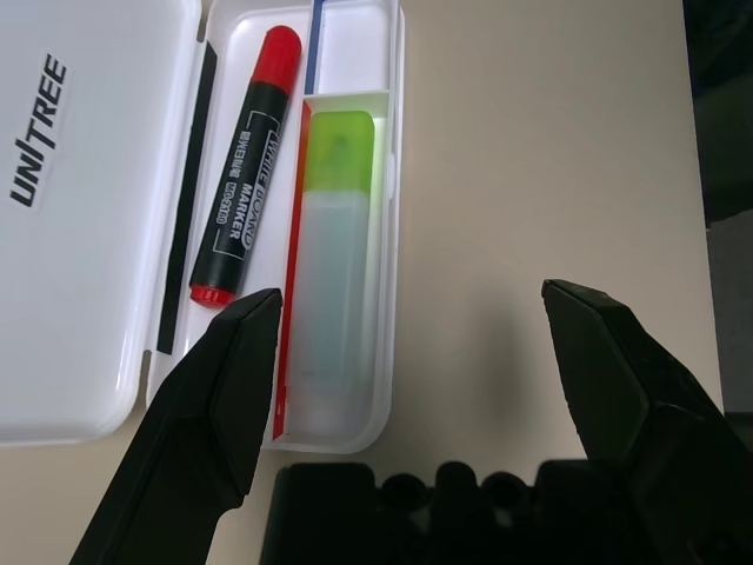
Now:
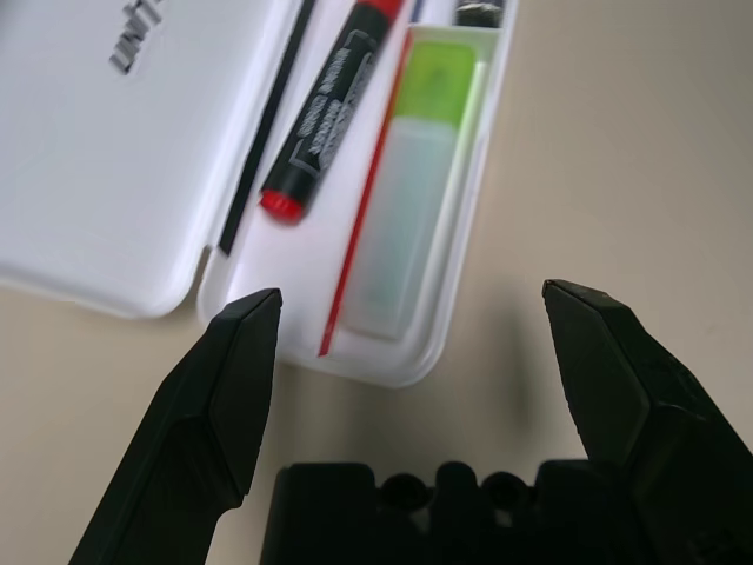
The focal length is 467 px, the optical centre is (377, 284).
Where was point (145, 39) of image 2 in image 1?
[42, 167]
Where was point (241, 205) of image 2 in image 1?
[174, 302]
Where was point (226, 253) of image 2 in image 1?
[167, 353]
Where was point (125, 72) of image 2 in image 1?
[28, 205]
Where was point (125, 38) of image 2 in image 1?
[21, 172]
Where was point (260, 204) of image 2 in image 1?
[191, 298]
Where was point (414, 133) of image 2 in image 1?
[326, 205]
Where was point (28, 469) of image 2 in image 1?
out of view
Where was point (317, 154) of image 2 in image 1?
[238, 239]
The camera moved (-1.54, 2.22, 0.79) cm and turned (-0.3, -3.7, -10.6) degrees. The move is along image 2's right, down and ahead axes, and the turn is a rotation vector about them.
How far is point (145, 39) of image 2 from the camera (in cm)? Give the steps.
In image 1: (42, 167)
Lens distortion: small
Without the rotation = (42, 167) rotated by (0.3, 3.7, 10.6) degrees = (111, 115)
Disparity in y = 115 - 39 = 76 px
Pixels from centre = 115 - 284 = -169 px
Depth = (focal length * move down - pixels from centre * move ahead) / disparity = (467 * 2.22 - (-169) * 0.79) / 76 = (1036.74 - (-133.51)) / 76 = 1170.25 / 76 = 15.4 cm
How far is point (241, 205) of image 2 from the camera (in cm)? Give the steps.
In image 1: (174, 302)
Lens distortion: small
Without the rotation = (174, 302) rotated by (0.3, 3.7, 10.6) degrees = (209, 265)
Disparity in y = 265 - 205 = 60 px
Pixels from centre = 265 - 284 = -19 px
Depth = (focal length * move down - pixels from centre * move ahead) / disparity = (467 * 2.22 - (-19) * 0.79) / 60 = (1036.74 - (-15.01)) / 60 = 1051.75 / 60 = 17.5 cm
